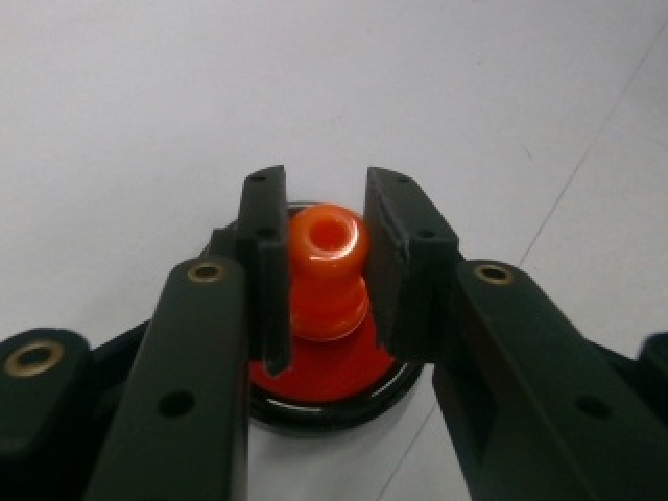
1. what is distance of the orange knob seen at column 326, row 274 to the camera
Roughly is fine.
0.10 m.
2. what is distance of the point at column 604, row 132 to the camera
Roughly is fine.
0.20 m.
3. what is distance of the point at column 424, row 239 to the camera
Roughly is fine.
0.08 m.
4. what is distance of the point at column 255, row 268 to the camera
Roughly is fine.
0.08 m.
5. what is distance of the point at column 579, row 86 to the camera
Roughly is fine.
0.22 m.
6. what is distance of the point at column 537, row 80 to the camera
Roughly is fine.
0.21 m.
